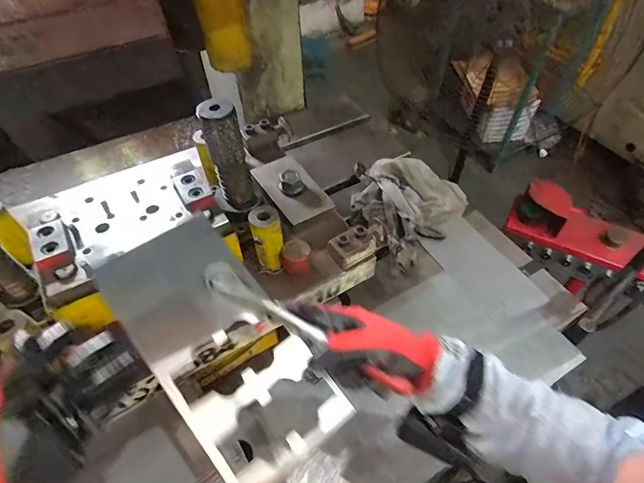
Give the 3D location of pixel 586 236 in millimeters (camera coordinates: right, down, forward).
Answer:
(735, -13, 1072)

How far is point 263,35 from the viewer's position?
942 mm

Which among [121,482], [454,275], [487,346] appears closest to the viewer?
[121,482]

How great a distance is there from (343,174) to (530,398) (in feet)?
2.599

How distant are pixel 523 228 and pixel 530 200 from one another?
0.096 meters

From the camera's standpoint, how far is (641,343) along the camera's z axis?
1.486 metres

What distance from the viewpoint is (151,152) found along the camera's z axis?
4.283ft

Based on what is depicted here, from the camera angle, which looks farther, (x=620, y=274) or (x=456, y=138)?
(x=456, y=138)

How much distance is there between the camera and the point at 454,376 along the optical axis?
35.1 centimetres

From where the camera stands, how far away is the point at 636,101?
87.38 inches

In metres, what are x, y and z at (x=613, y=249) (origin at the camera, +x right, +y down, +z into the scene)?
(0.807, 0.023, 1.059)

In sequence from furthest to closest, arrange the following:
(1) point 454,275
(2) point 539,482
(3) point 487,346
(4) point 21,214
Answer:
(4) point 21,214 → (1) point 454,275 → (3) point 487,346 → (2) point 539,482

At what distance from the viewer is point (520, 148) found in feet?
8.578

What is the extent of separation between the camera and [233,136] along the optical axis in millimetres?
538

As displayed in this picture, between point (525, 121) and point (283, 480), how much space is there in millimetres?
2466

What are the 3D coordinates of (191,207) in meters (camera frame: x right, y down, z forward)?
(-0.174, -0.046, 0.566)

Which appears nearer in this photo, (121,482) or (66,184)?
(121,482)

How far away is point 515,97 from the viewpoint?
216.3cm

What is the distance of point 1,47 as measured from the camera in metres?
0.317

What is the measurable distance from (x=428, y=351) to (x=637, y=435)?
199 mm

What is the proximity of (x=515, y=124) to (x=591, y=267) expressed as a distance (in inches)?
60.75

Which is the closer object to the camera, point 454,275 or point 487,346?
point 487,346

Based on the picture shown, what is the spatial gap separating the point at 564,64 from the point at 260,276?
8.564 feet
